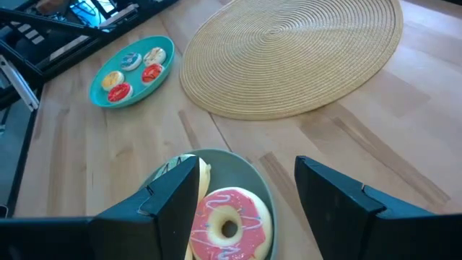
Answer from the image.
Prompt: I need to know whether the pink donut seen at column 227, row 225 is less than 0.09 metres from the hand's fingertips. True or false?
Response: False

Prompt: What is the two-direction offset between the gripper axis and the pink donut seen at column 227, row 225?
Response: 0.013 metres left, 0.117 metres down

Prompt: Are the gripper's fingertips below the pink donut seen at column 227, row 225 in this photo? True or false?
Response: False

